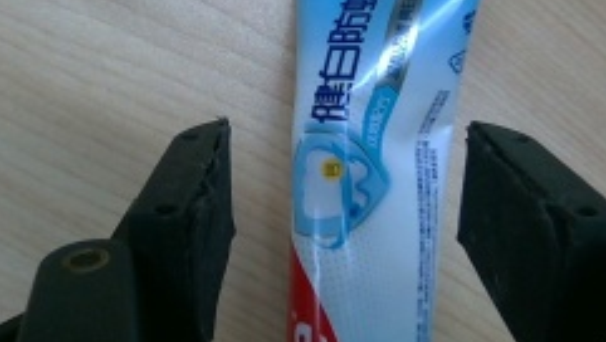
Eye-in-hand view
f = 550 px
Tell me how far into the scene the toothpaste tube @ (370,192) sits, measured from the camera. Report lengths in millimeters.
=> About 141 mm.
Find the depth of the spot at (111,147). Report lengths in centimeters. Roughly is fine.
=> About 16 cm.
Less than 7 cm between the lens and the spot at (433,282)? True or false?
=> False.
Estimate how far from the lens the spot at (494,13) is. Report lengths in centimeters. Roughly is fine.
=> About 17 cm.
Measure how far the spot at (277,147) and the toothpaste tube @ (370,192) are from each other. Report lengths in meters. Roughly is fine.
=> About 0.04 m.
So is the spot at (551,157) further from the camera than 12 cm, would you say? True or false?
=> False.
